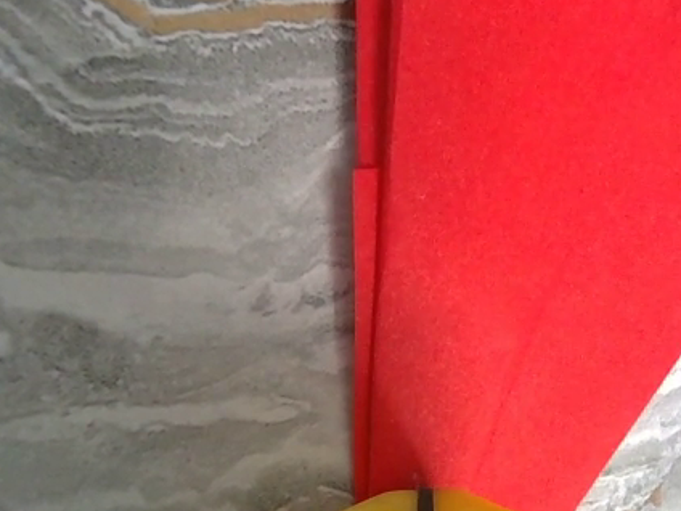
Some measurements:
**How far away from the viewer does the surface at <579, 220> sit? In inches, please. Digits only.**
4

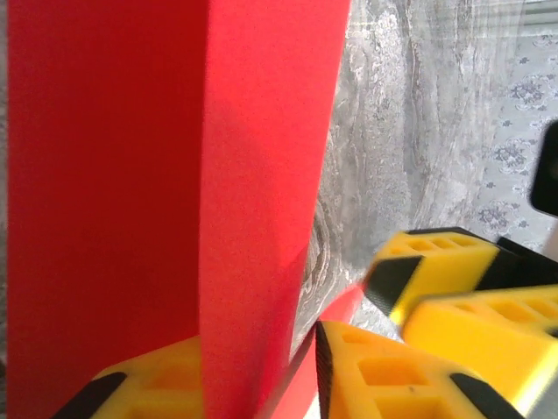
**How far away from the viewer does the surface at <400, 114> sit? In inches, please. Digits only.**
7

